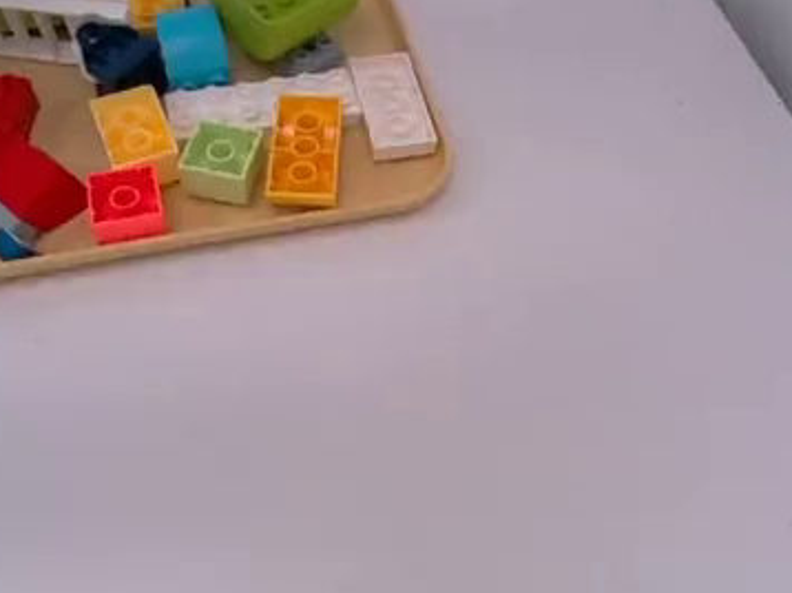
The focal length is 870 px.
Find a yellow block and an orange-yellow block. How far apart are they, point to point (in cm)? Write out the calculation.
Yellow block: at (131, 127), depth ≈ 41.3 cm
Orange-yellow block: at (304, 155), depth ≈ 40.8 cm
Gap in the image plane ≈ 8.4 cm
Depth gap = 41.3 - 40.8 = 0.5 cm
Total distance = √(gap in the image plane² + depth gap²) = √(8.4² + 0.5²) = 8.4 cm
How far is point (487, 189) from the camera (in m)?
0.432
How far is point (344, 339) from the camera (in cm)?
38.5
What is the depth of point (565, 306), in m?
0.397
